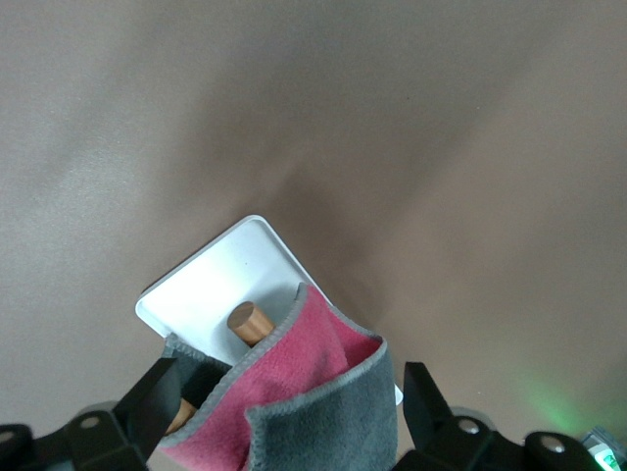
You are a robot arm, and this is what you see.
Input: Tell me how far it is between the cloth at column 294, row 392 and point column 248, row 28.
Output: About 193 millimeters
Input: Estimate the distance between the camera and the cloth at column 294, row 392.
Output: About 166 millimeters
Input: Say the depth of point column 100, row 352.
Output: About 259 millimeters
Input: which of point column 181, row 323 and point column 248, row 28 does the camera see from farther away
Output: Point column 181, row 323
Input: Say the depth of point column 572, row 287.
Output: About 386 millimeters
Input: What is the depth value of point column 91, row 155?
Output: About 213 millimeters
